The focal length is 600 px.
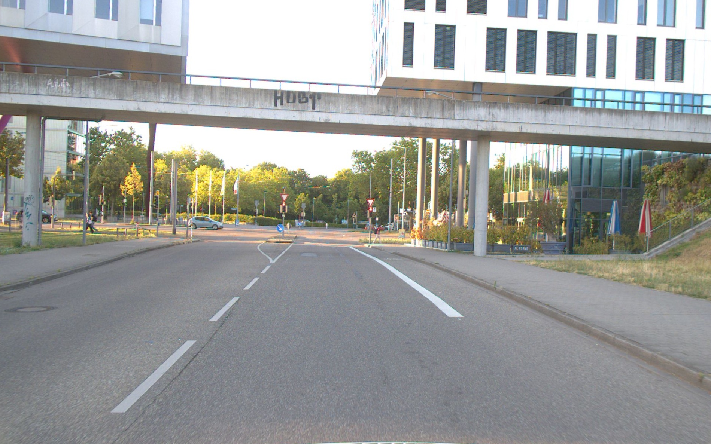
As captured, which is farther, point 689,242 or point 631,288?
point 689,242

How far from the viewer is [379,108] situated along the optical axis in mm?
27027

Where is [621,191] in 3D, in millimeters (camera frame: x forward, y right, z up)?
(39688, 17538, 1906)

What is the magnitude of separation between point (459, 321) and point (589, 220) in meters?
41.7

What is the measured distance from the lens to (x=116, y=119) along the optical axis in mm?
29053

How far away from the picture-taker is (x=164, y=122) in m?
29.2

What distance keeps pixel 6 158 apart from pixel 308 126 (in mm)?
46635

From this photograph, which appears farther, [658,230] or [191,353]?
[658,230]

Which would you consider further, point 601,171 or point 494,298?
point 601,171

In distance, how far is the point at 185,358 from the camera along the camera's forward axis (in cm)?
661

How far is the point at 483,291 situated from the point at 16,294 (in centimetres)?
970

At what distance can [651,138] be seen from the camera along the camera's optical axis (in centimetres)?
2836

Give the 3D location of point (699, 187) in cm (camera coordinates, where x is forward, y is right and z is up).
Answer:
(3374, 1934, 182)

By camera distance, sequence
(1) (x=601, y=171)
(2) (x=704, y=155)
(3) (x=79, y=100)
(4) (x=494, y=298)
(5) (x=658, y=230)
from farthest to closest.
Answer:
(1) (x=601, y=171) → (5) (x=658, y=230) → (2) (x=704, y=155) → (3) (x=79, y=100) → (4) (x=494, y=298)

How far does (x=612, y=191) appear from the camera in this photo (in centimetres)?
3979

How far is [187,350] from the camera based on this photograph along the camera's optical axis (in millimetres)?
7055

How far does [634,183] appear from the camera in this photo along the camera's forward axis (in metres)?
40.9

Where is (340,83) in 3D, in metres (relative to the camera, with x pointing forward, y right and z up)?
(27.02, -0.65, 5.90)

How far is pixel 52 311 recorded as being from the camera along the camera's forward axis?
10.0 meters

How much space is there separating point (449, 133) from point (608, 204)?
53.6 ft

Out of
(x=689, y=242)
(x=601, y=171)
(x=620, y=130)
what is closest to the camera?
(x=689, y=242)

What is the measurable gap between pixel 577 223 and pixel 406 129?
19.5 m

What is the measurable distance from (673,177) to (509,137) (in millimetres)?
13589
